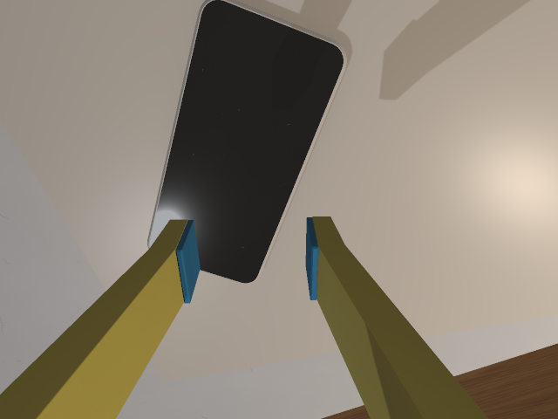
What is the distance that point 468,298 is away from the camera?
10.24 inches

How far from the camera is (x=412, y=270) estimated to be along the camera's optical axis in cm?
25.2

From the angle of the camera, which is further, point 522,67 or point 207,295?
point 207,295

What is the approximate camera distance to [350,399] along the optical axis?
12.36 inches

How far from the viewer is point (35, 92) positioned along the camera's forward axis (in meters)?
0.21

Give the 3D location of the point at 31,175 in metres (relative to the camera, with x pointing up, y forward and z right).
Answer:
(0.022, 0.233, -0.155)

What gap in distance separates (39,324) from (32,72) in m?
0.19

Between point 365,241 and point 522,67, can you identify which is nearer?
point 522,67

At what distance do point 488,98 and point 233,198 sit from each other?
15.2 cm

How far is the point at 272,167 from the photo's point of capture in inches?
8.43

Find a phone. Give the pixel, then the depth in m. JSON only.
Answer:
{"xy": [244, 132], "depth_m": 0.206}

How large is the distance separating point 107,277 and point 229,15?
0.19 meters

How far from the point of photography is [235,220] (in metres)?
0.23

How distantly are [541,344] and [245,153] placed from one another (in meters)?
0.26

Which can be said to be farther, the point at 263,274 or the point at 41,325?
the point at 41,325

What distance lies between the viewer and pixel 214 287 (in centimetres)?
26.6

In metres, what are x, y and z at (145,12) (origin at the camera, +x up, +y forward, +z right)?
(0.100, 0.188, -0.068)

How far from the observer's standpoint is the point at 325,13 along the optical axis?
7.29 inches
